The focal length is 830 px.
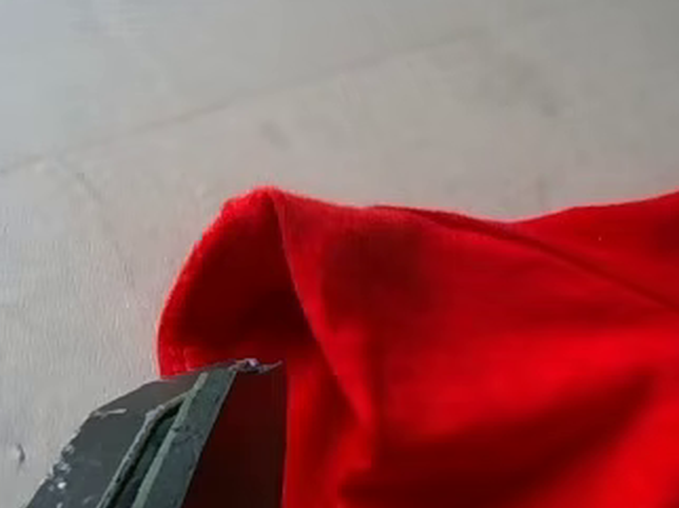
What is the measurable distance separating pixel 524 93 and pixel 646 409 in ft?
0.373

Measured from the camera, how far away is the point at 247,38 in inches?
8.65

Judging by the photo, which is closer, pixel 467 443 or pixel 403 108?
pixel 467 443

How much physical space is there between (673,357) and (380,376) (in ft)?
0.254

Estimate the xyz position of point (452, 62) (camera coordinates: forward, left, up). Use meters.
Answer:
(0.244, -0.033, 0.055)

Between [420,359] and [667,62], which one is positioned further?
[667,62]

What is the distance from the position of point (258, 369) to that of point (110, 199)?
86 millimetres

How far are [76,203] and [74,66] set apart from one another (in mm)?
43

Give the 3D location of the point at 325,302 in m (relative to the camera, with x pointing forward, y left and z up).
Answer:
(0.140, 0.002, -0.008)

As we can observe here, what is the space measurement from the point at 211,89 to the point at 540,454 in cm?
11.3

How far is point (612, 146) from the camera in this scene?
245 mm

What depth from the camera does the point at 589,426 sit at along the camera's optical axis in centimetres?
15.6

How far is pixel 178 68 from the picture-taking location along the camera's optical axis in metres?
0.204

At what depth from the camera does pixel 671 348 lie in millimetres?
179

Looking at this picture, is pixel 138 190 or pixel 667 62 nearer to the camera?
pixel 138 190

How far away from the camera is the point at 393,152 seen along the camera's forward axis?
0.207m

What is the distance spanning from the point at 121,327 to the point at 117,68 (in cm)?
7.4

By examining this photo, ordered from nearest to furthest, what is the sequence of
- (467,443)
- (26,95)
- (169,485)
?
1. (169,485)
2. (467,443)
3. (26,95)

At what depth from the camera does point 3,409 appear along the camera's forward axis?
0.138 meters

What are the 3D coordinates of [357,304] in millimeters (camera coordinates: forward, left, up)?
(142, -3, -9)

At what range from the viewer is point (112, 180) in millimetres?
172

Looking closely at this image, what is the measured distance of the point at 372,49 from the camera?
235 millimetres

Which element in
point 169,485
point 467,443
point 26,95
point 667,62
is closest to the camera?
point 169,485
